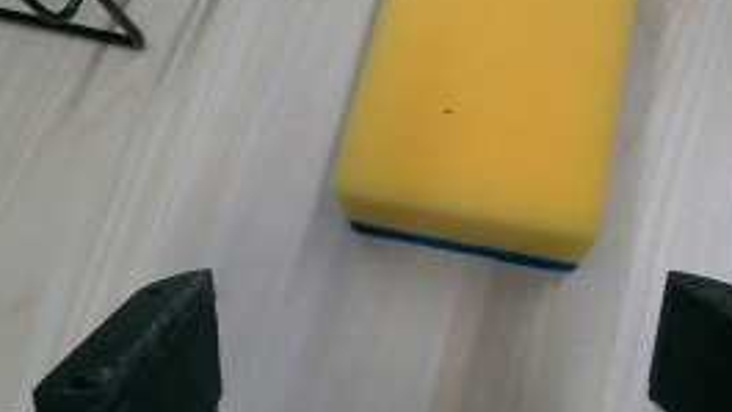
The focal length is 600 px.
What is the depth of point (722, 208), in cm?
17.8
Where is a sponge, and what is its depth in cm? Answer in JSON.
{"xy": [490, 89], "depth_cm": 15.8}
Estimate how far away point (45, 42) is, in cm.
22.3
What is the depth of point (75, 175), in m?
0.206
